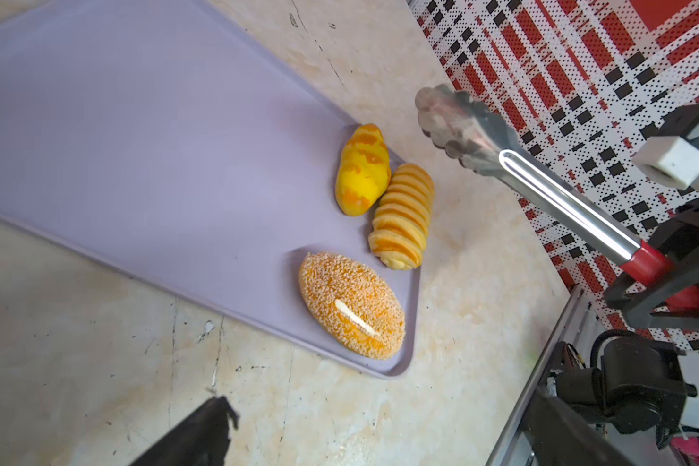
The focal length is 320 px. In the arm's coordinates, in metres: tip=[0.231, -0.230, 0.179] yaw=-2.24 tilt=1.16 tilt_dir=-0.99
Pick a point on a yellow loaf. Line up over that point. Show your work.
Yellow loaf: pixel (397, 240)
Spot straight below the gripper: (223, 443)
Offset right in the picture ≈ 0.119 m
Offset up in the picture ≈ 0.169 m
Picture right, in the arm's axes = (cos(yaw), sin(yaw)) = (cos(-2.24), sin(-2.24)) = (-0.620, -0.784)
Picture up, in the arm's axes = (-sin(yaw), cos(yaw)) = (0.784, -0.620)
Move = offset right · picture right + offset up · picture up = 0.119 · (-0.620, -0.784) + 0.169 · (0.784, -0.620) = (0.059, -0.198) m
Target = tip + move = (0.231, -0.230) + (0.059, -0.198) = (0.290, -0.428) m
Length of the move = √(0.059² + (-0.198)²) = 0.207 m
Already lined up (within 0.02 m)? 0.207 ≥ 0.02, so no
